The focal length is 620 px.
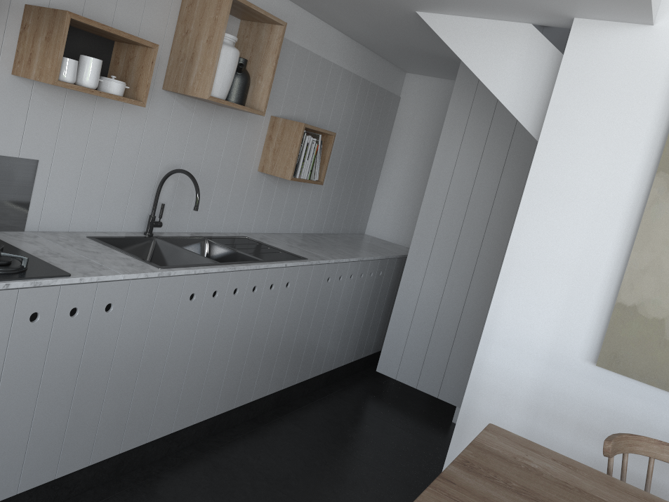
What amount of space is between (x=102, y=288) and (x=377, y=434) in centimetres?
205

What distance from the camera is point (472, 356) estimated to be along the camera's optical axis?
4.07 metres

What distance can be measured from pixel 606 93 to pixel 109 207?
2.21m

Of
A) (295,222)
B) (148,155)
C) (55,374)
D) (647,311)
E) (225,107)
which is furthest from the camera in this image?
(295,222)

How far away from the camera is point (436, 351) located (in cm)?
418

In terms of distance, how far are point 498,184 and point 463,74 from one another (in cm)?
76

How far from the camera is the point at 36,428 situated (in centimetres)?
210

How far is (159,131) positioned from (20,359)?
1.36 meters

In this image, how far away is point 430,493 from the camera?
1.29 meters

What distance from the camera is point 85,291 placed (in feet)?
6.88

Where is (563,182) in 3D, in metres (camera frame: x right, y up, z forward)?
(0.96, 0.29, 2.65)

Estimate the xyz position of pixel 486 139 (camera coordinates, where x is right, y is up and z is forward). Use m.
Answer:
(0.97, 0.72, 3.99)

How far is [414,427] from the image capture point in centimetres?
389

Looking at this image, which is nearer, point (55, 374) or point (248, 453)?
point (55, 374)

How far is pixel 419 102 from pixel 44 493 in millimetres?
3960

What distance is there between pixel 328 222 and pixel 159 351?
2364 mm

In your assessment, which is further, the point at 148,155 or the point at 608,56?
the point at 148,155

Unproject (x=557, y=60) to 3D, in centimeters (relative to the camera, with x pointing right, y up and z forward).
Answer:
(100, 86, 280)

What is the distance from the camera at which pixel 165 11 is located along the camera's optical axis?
8.97 feet

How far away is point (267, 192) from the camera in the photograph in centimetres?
389

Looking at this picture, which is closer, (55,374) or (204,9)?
(55,374)

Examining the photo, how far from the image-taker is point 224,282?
2790 millimetres

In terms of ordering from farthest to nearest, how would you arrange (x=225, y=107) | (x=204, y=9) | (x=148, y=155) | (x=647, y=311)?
(x=225, y=107) → (x=148, y=155) → (x=204, y=9) → (x=647, y=311)
